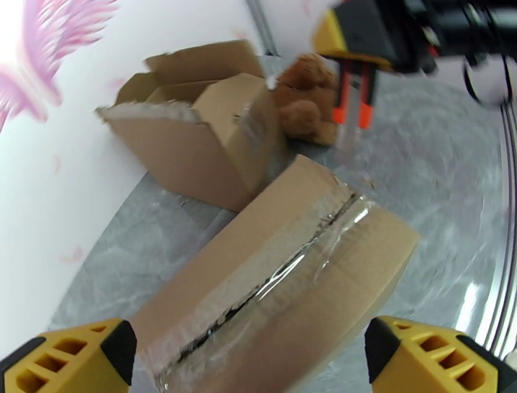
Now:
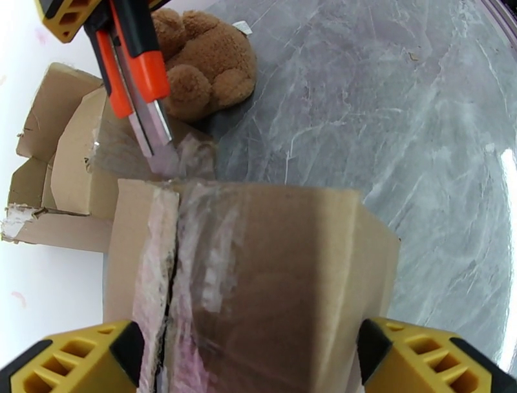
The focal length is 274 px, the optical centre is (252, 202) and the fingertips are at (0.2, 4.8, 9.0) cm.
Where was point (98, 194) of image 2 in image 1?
[234, 141]
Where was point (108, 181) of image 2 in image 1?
[241, 137]
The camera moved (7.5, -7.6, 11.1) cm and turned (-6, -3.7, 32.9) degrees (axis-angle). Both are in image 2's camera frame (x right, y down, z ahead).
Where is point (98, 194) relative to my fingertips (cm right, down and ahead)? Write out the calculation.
Match in image 1: (234, 141)
Lens distortion: too large to triangulate
Depth by eye ~ 18.8 cm
Right of the camera ~ -12.0 cm
Down from the camera ~ -0.6 cm
From the fingertips = (right, down, depth) - fingertips = (-12.0, -0.6, 18.8) - (0.2, 4.8, 9.0) = (-12.2, -5.4, 9.8) cm
Between the fingers? no
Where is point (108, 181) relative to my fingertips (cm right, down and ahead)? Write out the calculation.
Match in image 1: (241, 137)
Lens distortion: too large to triangulate
Depth by eye ~ 19.9 cm
Right of the camera ~ -11.8 cm
Down from the camera ~ -1.7 cm
From the fingertips = (right, down, depth) - fingertips = (-11.8, -1.7, 19.9) - (0.2, 4.8, 9.0) = (-12.0, -6.5, 10.9) cm
Between the fingers? no
